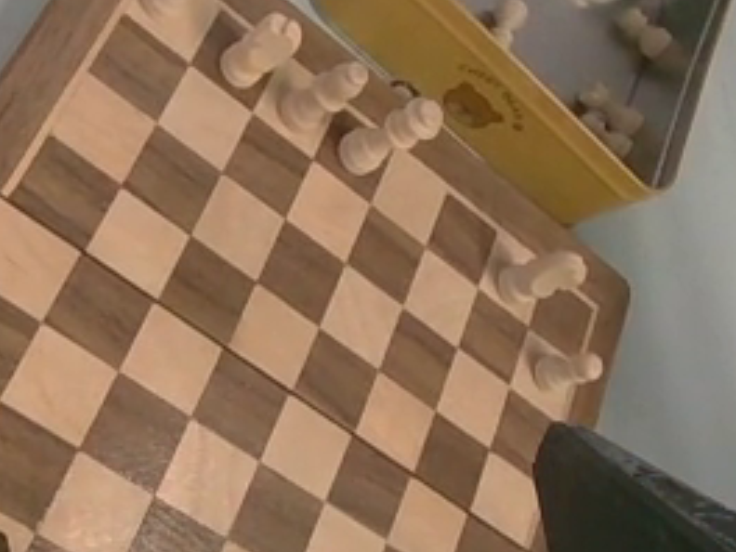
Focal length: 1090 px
In this image, the depth of point (165, 154) is roughly 38.4 centimeters.
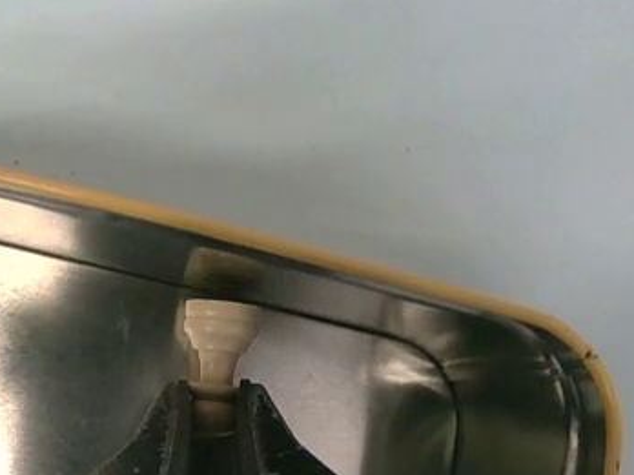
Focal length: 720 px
In this image, the depth of point (201, 261) is roughly 12.1 centimeters.
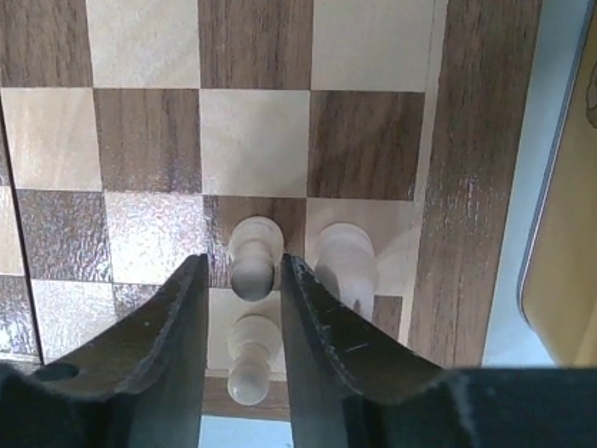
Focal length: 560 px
In this image, the depth of point (447, 37) is roughly 14.2 centimeters.
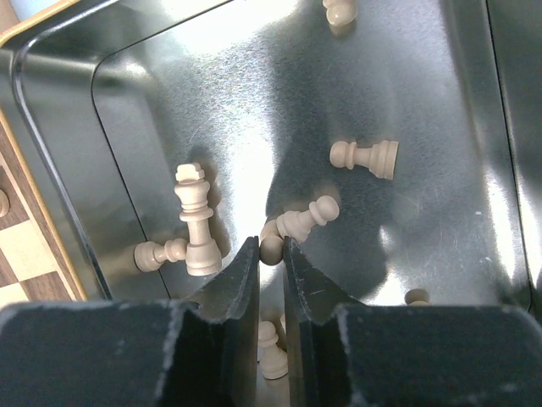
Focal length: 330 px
In this image, the depth of point (152, 179) is roughly 17.2 centimeters.
